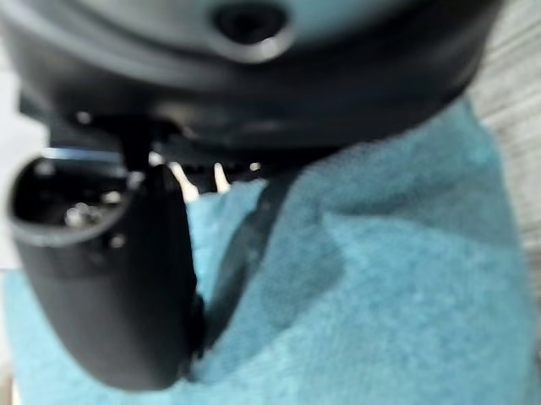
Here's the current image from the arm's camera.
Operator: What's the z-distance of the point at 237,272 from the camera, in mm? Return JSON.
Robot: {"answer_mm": 101}
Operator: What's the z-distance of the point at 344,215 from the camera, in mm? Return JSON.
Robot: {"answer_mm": 92}
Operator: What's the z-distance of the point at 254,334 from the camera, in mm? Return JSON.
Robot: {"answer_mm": 95}
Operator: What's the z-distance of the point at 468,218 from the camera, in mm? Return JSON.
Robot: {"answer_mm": 91}
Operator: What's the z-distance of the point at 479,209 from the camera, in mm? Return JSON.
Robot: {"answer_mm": 92}
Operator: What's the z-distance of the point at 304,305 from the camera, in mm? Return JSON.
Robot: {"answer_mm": 93}
